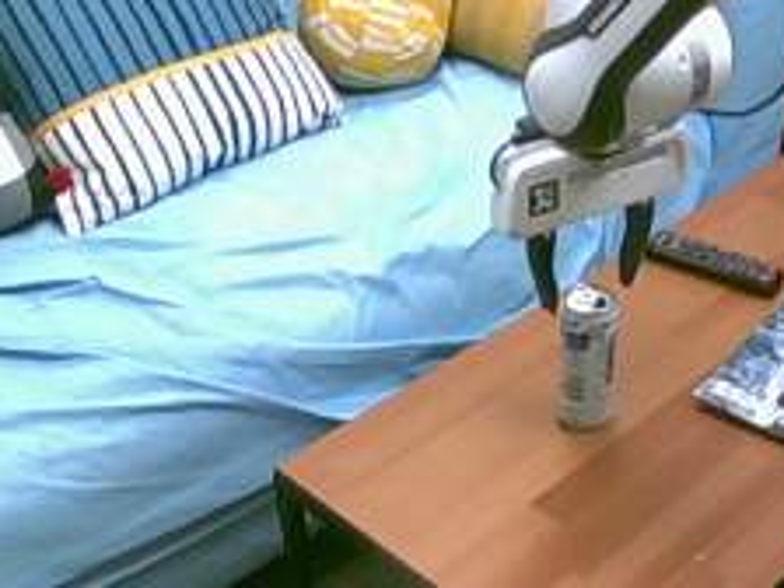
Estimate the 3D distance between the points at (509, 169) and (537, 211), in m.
0.05
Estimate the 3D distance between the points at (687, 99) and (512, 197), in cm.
18.9
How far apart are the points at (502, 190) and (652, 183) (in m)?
0.16
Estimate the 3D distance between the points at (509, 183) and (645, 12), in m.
0.27
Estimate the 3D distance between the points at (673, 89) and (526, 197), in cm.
19.0
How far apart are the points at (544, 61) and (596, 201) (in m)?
0.23
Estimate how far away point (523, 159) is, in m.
1.20
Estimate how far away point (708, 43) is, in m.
1.09
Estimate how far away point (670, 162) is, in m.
1.28
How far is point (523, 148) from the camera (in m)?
1.20
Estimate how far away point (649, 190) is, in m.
1.28
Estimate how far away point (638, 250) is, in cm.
132.4
